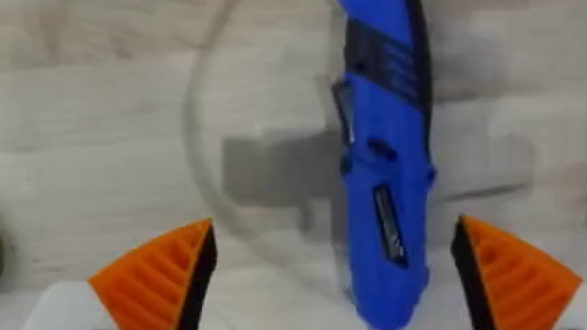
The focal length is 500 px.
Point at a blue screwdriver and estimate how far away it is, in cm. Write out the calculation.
Location: (382, 92)
Edges: (340, 167), (432, 163)
Apparent size = √((432 − 340)² + (167 − 163)²) = 92 px
Physical size ≈ 5.1 cm
Distance from the camera = focal length × physical size / apparent size = 500 × 5.1 / 92 = 27.7 cm
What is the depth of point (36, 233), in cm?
31.9
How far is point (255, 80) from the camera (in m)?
0.30
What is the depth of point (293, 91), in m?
0.30
